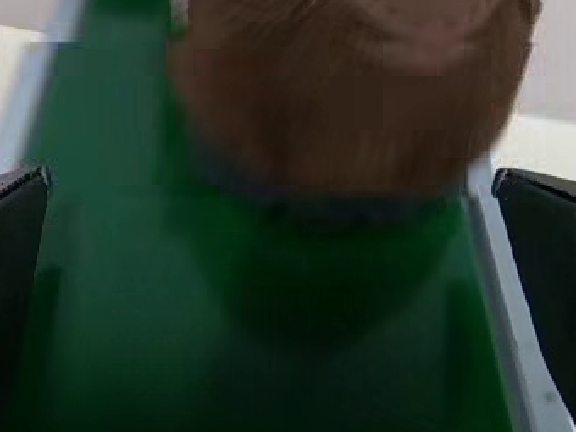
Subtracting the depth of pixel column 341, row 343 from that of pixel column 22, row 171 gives -2.1 cm.
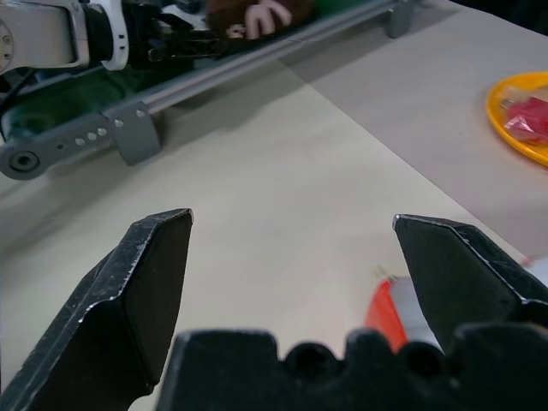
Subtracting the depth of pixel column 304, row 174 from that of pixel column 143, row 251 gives -28.7 cm.
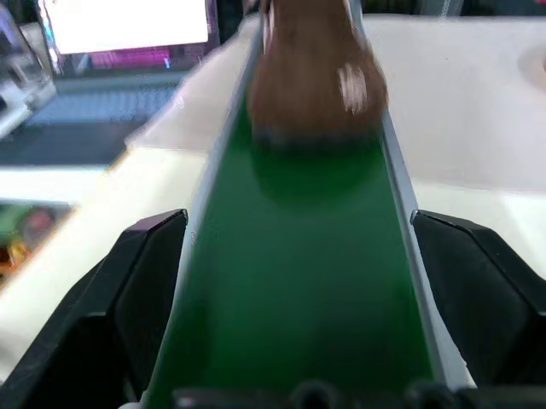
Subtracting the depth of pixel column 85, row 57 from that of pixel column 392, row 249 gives -41.6 cm.
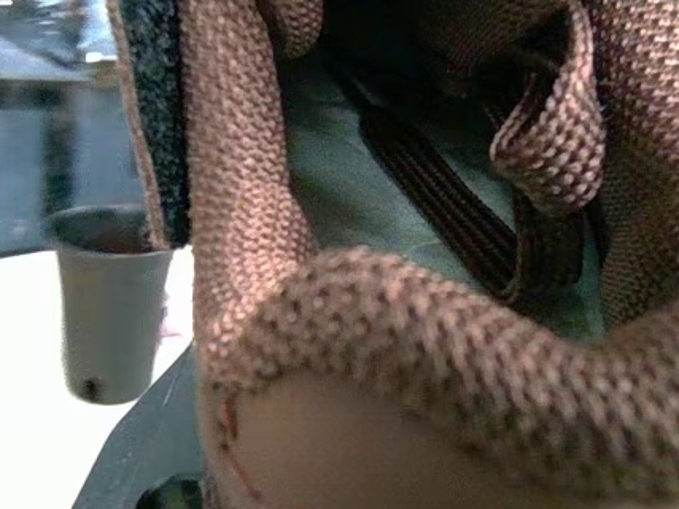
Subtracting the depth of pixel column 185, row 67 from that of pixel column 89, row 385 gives 35.5 cm.
